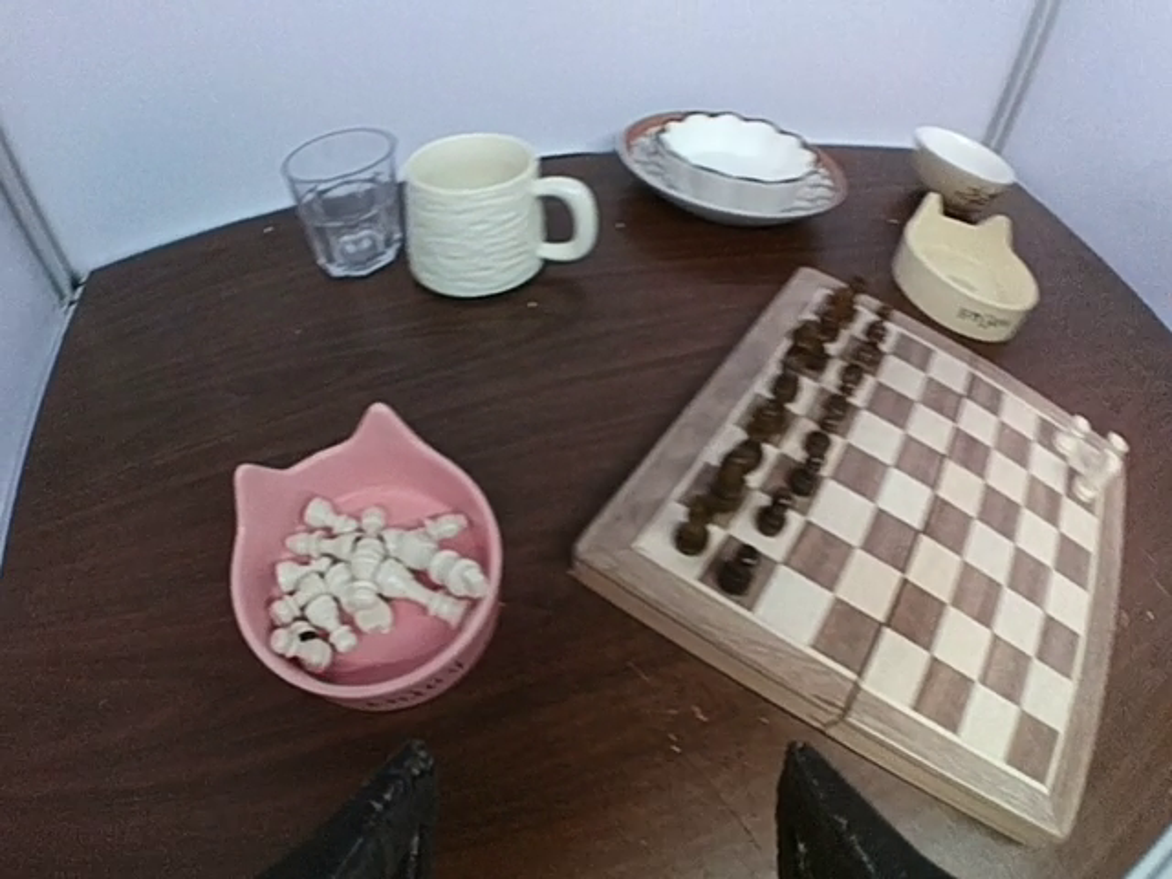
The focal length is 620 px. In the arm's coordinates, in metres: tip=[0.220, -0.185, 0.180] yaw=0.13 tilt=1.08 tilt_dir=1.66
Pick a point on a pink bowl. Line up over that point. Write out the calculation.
Pink bowl: pixel (389, 658)
Spot straight below the gripper: (576, 830)
Offset right in the image ≈ -0.087 m
Offset up in the image ≈ 0.071 m
Image right, in the arm's axes = (cos(yaw), sin(yaw)) = (cos(0.13), sin(0.13)) = (0.992, 0.130)
Image up, in the arm's axes = (-sin(yaw), cos(yaw)) = (-0.130, 0.992)
Move = offset right * image right + offset up * image up = -0.087 * (0.992, 0.130) + 0.071 * (-0.130, 0.992) = (-0.096, 0.059) m
New position = tip + move = (0.220, -0.185) + (-0.096, 0.059) = (0.124, -0.126) m
Length of the move = sqrt((-0.096)^2 + 0.059^2) = 0.113 m
Lined up before moving (within 0.02 m)? 0.113 >= 0.02, so no
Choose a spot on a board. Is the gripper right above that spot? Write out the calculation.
Board: pixel (925, 612)
Spot straight below the gripper: (576, 830)
Offset right in the image ≈ 0.167 m
Offset up in the image ≈ 0.090 m
Image right, in the arm's axes = (cos(yaw), sin(yaw)) = (cos(0.13), sin(0.13)) = (0.992, 0.130)
Image up, in the arm's axes = (-sin(yaw), cos(yaw)) = (-0.130, 0.992)
Move = offset right * image right + offset up * image up = 0.167 * (0.992, 0.130) + 0.090 * (-0.130, 0.992) = (0.154, 0.111) m
New position = tip + move = (0.220, -0.185) + (0.154, 0.111) = (0.374, -0.074) m
Length of the move = sqrt(0.154^2 + 0.111^2) = 0.190 m
Lined up (within 0.02 m)? 0.190 >= 0.02, so no
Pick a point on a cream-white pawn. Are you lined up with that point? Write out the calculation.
Cream-white pawn: pixel (319, 513)
Spot straight below the gripper: (576, 830)
Offset right in the image ≈ -0.132 m
Offset up in the image ≈ 0.136 m
Image right, in the arm's axes = (cos(yaw), sin(yaw)) = (cos(0.13), sin(0.13)) = (0.992, 0.130)
Image up, in the arm's axes = (-sin(yaw), cos(yaw)) = (-0.130, 0.992)
Move = offset right * image right + offset up * image up = -0.132 * (0.992, 0.130) + 0.136 * (-0.130, 0.992) = (-0.149, 0.118) m
New position = tip + move = (0.220, -0.185) + (-0.149, 0.118) = (0.071, -0.067) m
Length of the move = sqrt((-0.149)^2 + 0.118^2) = 0.190 m
Lined up (within 0.02 m)? 0.190 >= 0.02, so no
